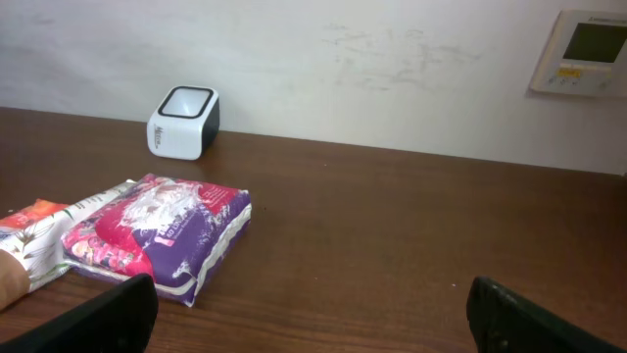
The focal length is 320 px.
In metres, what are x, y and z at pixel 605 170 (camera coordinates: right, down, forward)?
(0.575, -0.010, 0.613)

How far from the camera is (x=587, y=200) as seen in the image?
514mm

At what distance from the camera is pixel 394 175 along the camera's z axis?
1.755ft

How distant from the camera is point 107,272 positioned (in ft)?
0.874

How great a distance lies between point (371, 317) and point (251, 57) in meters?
0.470

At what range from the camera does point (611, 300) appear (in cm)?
32.9

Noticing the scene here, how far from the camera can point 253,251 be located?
34.9 cm

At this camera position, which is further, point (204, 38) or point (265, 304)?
point (204, 38)

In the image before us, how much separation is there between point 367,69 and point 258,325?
452mm

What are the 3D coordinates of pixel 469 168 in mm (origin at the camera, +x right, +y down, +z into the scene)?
(294, -13, 584)

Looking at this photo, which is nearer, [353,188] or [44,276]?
[44,276]

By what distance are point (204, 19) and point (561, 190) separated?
680 mm

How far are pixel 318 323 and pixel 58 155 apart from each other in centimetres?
49.1

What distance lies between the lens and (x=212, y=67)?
582mm

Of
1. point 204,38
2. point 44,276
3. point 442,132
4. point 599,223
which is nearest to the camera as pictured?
point 44,276

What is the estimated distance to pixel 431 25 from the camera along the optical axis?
51.7 cm

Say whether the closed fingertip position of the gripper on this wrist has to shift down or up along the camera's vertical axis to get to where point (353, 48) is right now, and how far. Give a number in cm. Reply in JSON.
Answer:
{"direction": "up", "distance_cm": 25.3}

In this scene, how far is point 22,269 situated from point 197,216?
0.142 metres

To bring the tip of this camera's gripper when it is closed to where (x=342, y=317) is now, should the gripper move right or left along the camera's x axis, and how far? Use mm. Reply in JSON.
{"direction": "right", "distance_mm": 29}

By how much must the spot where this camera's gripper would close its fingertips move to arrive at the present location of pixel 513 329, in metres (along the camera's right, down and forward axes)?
(0.048, 0.001, -0.021)

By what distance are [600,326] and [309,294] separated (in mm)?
277

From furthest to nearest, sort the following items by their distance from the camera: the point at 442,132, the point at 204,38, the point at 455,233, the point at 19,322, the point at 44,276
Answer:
the point at 442,132
the point at 204,38
the point at 455,233
the point at 44,276
the point at 19,322

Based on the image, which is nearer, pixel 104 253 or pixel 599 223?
pixel 104 253

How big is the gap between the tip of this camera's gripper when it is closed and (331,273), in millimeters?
246

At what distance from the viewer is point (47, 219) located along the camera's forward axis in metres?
0.289

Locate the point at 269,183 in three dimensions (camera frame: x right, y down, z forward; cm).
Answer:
(-6.1, 1.3, 47.6)

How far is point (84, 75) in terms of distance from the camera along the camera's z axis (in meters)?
0.611
